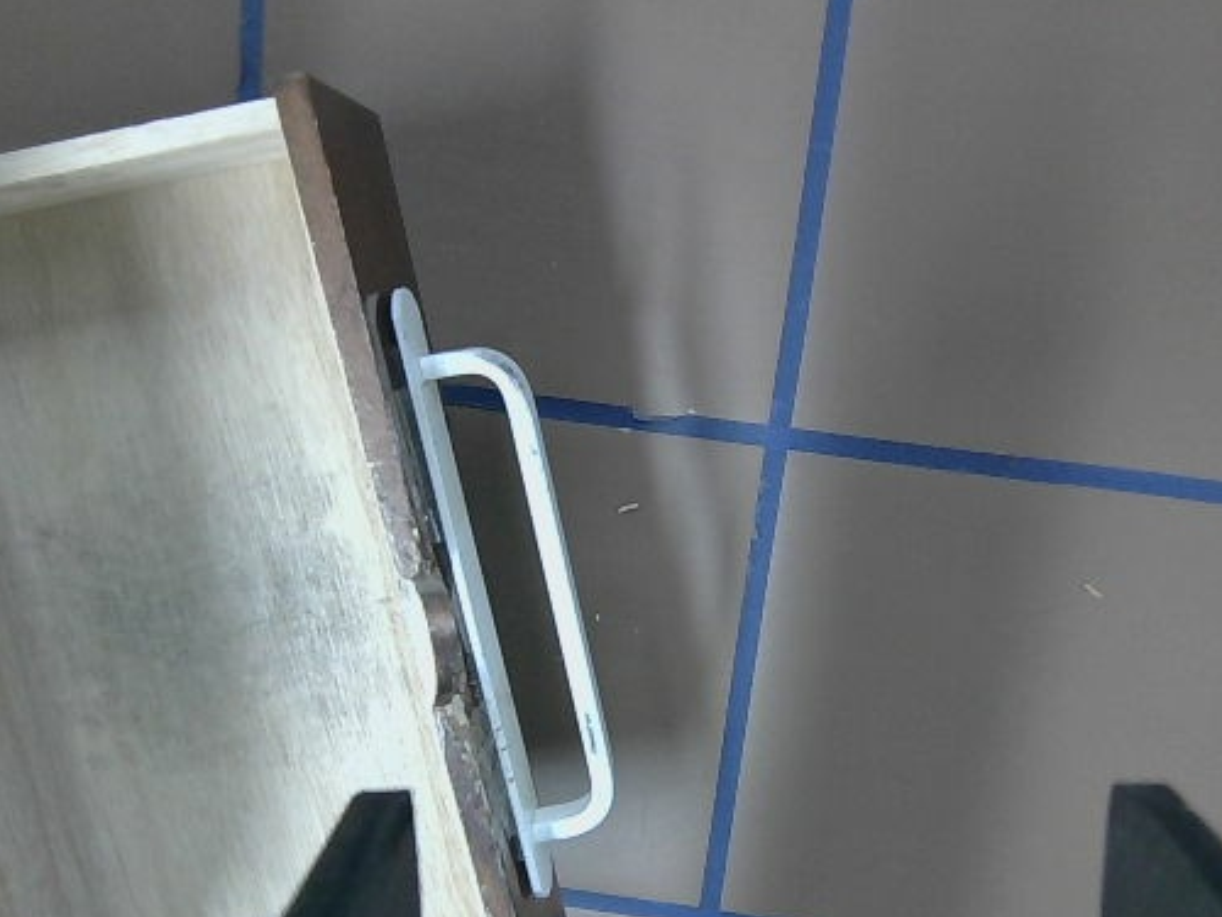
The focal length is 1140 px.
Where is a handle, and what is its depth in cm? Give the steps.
Pixel: (573, 817)
Edges: (460, 350), (576, 835)
Size in the image = sqrt((576 - 460)**2 + (835 - 350)**2) = 499 px
Actual size ~ 16.2 cm
Depth = focal length * actual size / size in the image = 1140 * 16.2 / 499 = 37.0 cm
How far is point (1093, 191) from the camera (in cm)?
45.6
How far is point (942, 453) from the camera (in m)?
0.485
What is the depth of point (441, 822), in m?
0.415
